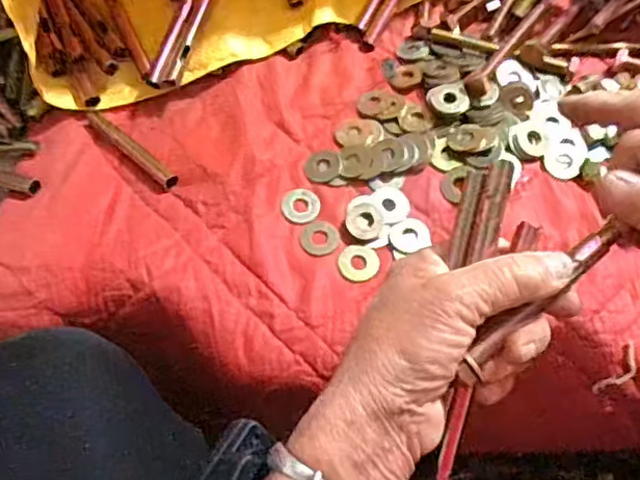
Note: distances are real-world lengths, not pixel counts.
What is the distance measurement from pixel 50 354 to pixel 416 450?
0.194 m

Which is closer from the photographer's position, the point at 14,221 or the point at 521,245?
the point at 521,245

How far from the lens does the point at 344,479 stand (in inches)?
10.39

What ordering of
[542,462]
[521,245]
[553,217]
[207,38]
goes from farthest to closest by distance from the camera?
[542,462]
[207,38]
[553,217]
[521,245]

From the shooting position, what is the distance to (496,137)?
425 mm

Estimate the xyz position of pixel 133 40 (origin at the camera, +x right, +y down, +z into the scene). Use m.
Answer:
(-0.136, -0.146, 0.475)

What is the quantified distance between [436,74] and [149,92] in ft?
0.676

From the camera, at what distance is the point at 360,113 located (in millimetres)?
453

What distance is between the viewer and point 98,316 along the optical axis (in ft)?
1.308

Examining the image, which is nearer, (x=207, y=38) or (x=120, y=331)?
(x=120, y=331)

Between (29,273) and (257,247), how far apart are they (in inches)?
5.52

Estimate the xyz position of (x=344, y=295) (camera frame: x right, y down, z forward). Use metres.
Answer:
(0.015, 0.033, 0.390)

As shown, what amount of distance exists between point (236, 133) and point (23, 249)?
0.510 feet

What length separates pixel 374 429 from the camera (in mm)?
268

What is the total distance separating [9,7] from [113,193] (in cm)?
13.1

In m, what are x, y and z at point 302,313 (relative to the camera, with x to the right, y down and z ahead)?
(-0.010, 0.043, 0.384)

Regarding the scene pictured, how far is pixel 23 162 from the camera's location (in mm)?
453

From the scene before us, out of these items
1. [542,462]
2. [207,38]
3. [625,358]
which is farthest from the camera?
[542,462]

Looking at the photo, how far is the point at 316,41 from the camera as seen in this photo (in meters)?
0.483

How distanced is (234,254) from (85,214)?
10.3cm

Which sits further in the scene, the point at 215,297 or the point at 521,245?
the point at 215,297

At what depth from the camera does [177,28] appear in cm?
46.3

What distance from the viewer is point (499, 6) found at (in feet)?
1.583
